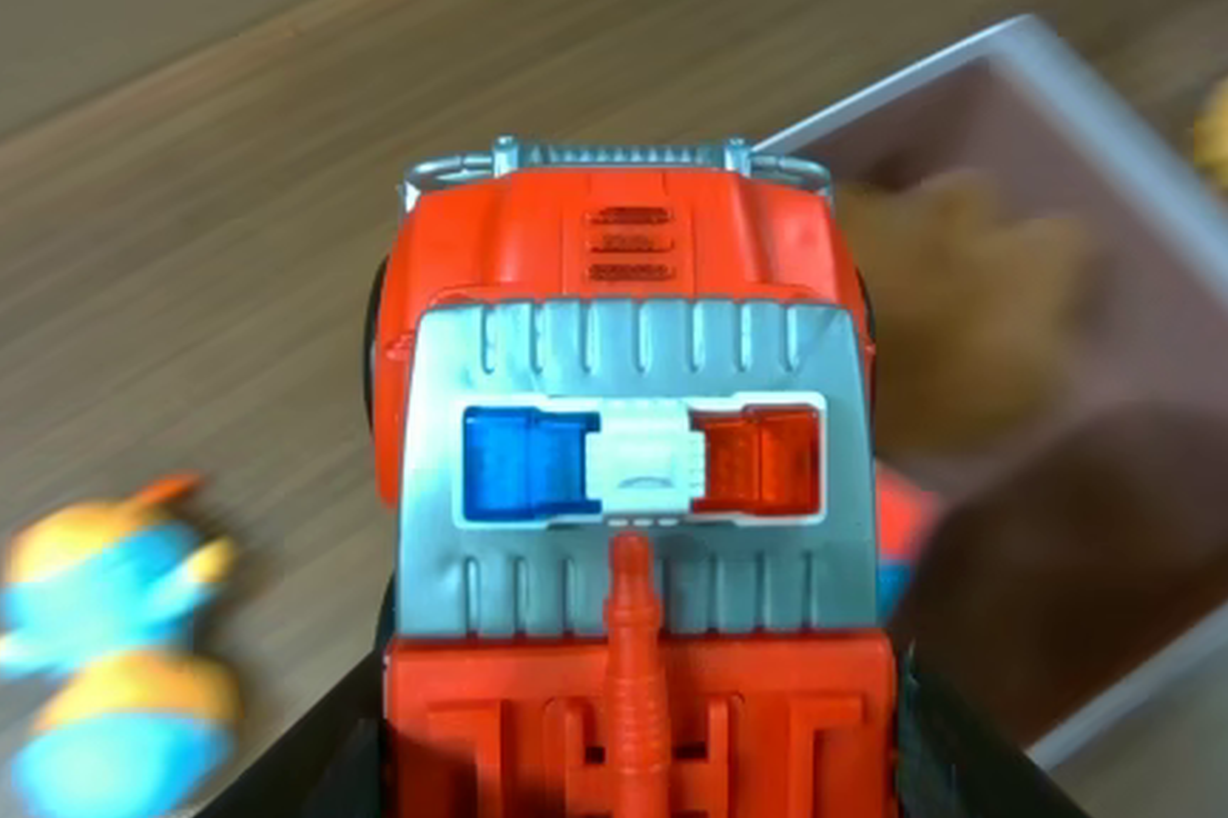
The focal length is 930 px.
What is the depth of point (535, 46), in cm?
42.9
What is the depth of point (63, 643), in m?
0.288
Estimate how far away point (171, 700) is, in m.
0.283
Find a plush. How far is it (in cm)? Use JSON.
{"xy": [973, 276], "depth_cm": 29.7}
